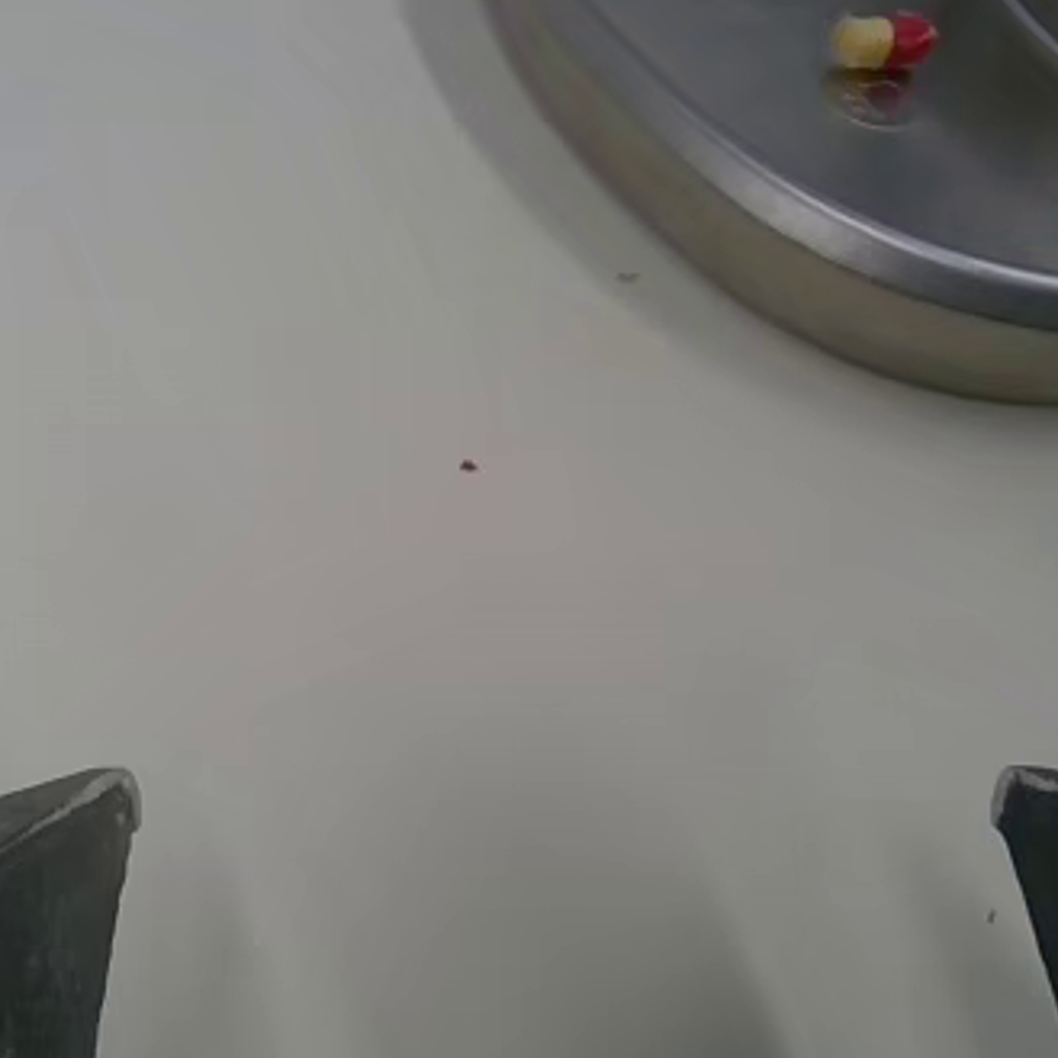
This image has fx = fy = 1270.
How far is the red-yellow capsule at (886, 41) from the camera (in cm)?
21.6
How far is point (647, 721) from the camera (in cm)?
14.4
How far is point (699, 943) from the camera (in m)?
0.131
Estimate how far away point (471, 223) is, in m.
0.192
